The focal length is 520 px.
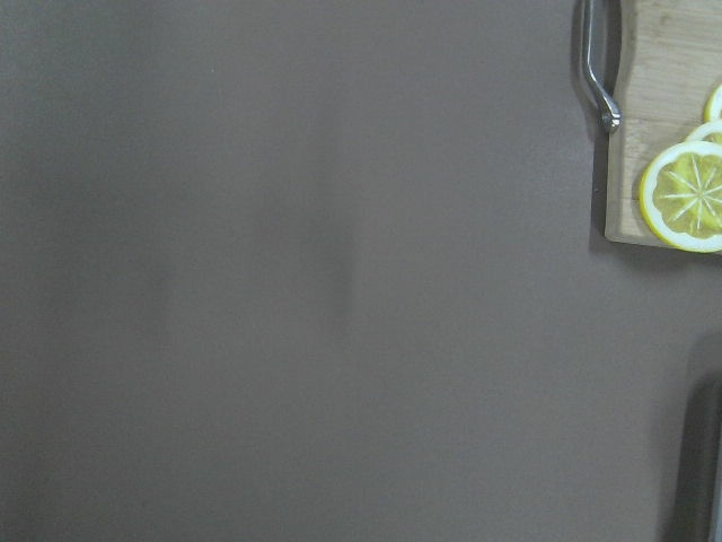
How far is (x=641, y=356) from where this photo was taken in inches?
11.12

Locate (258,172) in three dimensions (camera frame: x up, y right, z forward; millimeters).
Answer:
(55, -56, 285)

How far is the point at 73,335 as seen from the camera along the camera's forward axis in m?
0.271

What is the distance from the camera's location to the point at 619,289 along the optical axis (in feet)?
0.939

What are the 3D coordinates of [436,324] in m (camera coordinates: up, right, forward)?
(-0.027, 0.040, 0.280)

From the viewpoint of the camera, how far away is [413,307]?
280 mm

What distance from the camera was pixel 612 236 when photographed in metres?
0.281

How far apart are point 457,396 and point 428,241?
8.4 centimetres

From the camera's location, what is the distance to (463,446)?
0.273 m

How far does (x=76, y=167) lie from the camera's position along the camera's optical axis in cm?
28.1

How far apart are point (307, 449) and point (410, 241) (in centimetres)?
12.2

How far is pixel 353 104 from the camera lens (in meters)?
0.292

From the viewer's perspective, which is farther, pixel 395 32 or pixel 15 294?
pixel 395 32

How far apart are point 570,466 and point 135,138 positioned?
0.950 ft

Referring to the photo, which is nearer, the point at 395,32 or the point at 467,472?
the point at 467,472

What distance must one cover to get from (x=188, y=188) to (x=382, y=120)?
112 mm

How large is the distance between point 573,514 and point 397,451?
0.318 ft

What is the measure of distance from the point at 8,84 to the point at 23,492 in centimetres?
21.6

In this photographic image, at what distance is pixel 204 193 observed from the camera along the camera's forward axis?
0.926 ft

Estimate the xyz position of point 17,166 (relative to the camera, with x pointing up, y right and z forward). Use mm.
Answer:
(58, -184, 280)
